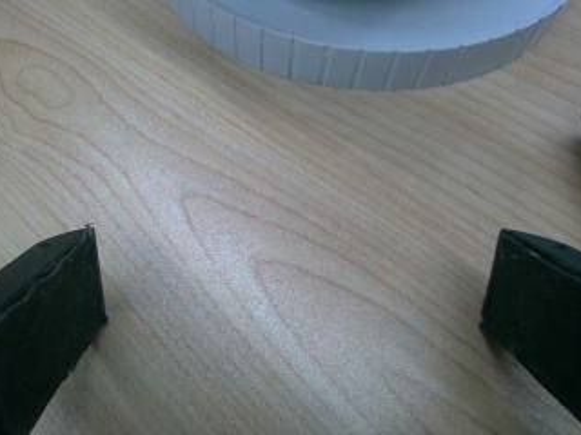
Which is closer to the camera if you compare the point at (97, 370) and the point at (414, 176)? the point at (97, 370)
Give me the range from the camera to the point at (149, 258). [cm] approximately 9.9 cm
How far away does the point at (578, 385) sit from the point where this was shot, in cm? approximately 6.8 cm
How much distance separates the camera from the point at (291, 410), in cm? approximately 8.6 cm
